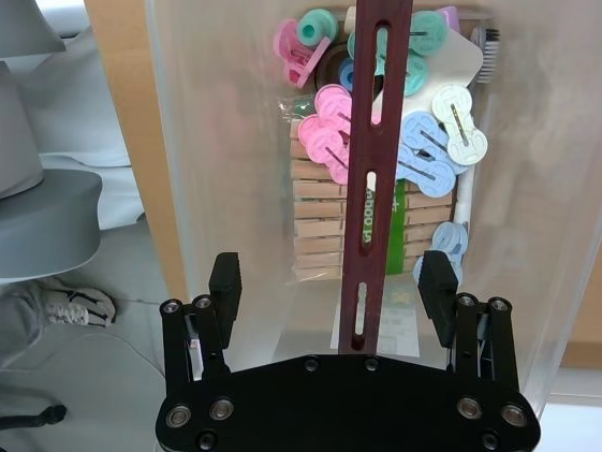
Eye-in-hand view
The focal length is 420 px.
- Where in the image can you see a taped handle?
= not in view
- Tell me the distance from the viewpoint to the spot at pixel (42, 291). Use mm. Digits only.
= 1123
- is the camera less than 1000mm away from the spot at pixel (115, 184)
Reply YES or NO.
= YES
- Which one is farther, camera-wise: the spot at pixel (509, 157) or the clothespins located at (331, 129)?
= spot at pixel (509, 157)
